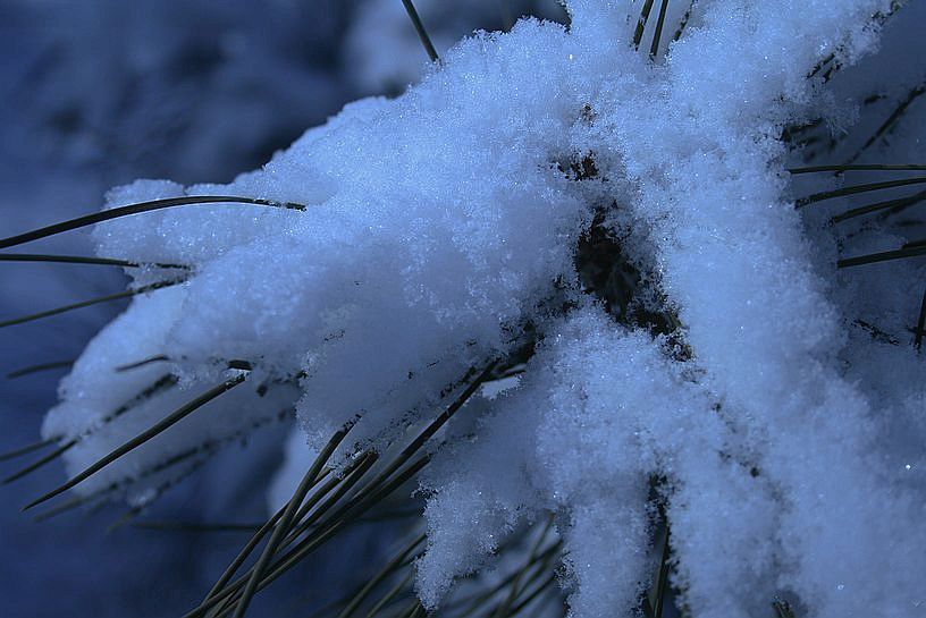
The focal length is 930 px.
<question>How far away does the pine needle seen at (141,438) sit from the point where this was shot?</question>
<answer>Estimated at 0.160 m.</answer>
